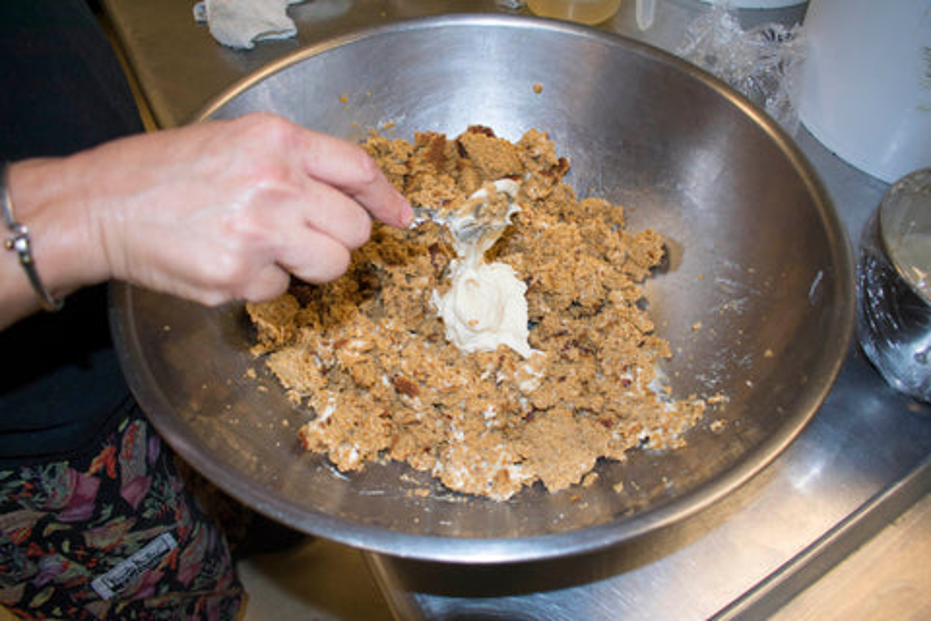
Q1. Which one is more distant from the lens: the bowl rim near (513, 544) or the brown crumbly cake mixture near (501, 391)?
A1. The brown crumbly cake mixture.

